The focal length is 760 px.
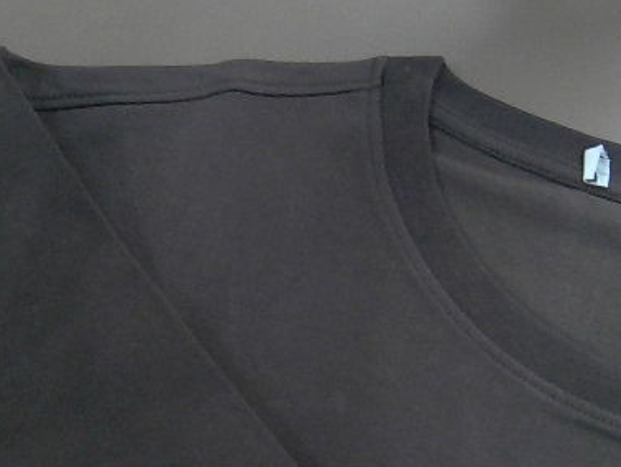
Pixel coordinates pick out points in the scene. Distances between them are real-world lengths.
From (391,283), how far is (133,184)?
8.4 cm

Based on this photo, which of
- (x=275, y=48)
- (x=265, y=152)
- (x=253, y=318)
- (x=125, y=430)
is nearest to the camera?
(x=125, y=430)

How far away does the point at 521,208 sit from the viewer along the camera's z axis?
0.832ft

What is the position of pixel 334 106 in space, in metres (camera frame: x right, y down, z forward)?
(0.008, -0.043, 0.261)

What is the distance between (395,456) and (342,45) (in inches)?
5.73

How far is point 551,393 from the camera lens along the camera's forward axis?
0.223 metres

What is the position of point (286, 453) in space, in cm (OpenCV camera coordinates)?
(-0.6, 5.9, 20.2)

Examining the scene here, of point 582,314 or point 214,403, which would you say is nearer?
point 214,403

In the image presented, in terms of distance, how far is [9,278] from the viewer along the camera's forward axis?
0.213 metres

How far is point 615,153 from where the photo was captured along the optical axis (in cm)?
27.0

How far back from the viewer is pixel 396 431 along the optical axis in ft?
0.689

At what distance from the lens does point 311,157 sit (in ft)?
0.819

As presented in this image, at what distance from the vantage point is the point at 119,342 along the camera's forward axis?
209 millimetres

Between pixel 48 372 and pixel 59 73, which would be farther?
pixel 59 73

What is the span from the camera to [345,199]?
244 mm

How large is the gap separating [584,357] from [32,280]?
0.164 metres

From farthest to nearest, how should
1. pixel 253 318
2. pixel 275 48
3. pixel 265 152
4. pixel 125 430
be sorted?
pixel 275 48
pixel 265 152
pixel 253 318
pixel 125 430

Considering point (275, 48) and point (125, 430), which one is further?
point (275, 48)

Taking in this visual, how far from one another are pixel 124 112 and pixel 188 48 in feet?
0.114

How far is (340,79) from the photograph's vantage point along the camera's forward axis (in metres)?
0.267

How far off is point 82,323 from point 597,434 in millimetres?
150

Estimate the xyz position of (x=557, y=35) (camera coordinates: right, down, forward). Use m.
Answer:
(0.093, -0.075, 0.295)

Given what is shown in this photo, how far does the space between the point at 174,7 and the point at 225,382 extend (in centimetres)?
13.7
